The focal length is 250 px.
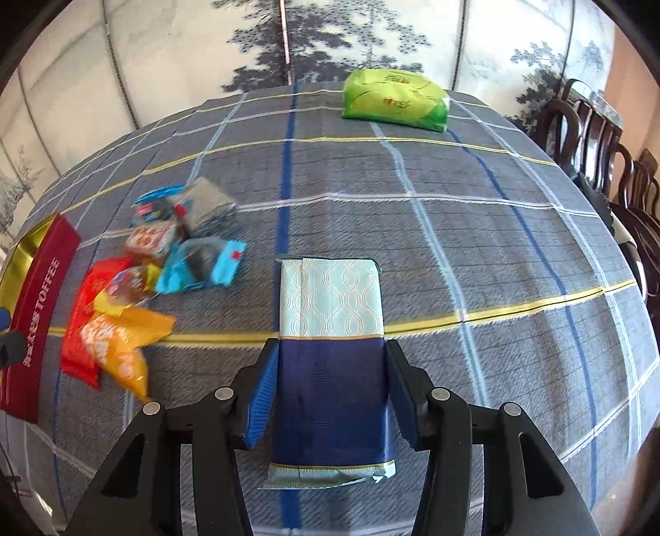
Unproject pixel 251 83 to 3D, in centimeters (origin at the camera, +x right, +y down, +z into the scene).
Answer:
(-20.5, -50.2, 48.3)

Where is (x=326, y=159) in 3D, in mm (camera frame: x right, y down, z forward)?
(-4, -114, 223)

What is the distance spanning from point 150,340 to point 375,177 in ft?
0.684

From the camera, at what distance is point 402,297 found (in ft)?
0.469

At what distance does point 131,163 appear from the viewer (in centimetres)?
27.8

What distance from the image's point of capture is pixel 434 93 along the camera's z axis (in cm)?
23.6

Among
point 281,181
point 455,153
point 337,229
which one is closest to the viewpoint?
point 337,229

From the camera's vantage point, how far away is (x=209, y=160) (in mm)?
240

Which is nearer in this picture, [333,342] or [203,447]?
[203,447]

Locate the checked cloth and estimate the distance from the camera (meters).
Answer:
(454, 231), 0.171 meters

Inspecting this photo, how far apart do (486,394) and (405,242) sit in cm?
11.0

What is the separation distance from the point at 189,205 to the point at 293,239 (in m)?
0.082

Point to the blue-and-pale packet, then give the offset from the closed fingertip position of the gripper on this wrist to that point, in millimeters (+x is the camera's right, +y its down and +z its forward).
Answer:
(330, 330), offset (-1, -13, -13)

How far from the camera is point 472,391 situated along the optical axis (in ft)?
0.365

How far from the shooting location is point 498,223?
0.176 meters

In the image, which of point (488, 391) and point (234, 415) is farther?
point (488, 391)

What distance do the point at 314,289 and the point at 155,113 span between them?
797mm

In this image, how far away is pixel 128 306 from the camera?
4.40 inches

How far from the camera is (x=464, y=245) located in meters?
0.164
